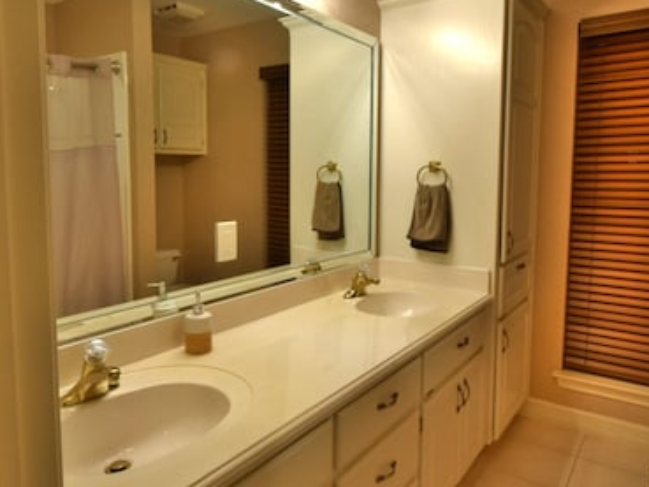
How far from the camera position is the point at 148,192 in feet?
4.72

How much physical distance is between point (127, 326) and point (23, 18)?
103 centimetres

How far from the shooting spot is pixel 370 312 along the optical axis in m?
2.07

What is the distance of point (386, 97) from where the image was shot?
224cm

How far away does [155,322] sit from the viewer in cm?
137

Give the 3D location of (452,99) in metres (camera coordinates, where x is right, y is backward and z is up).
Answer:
(0.54, -2.06, 0.61)

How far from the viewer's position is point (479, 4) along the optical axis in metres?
1.94

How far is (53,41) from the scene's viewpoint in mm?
1142

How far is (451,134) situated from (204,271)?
118 cm

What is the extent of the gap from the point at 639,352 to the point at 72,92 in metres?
2.59

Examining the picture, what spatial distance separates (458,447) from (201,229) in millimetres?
1255

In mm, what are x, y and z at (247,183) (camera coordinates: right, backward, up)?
(-281, -1776, 219)

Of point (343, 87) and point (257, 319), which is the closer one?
point (257, 319)

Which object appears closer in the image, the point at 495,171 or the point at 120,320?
the point at 120,320

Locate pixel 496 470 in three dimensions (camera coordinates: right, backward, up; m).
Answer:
(0.77, -2.29, -1.01)

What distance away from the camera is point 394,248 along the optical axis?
231 centimetres

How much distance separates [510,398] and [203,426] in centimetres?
170

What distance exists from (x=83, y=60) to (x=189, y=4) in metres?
0.41

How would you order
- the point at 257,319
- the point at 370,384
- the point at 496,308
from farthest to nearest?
the point at 496,308 → the point at 257,319 → the point at 370,384

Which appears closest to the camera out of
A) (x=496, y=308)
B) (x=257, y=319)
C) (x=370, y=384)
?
(x=370, y=384)

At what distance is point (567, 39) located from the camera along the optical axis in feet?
7.71

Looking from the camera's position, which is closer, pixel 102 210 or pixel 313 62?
pixel 102 210

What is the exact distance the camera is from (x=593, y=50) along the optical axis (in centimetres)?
231
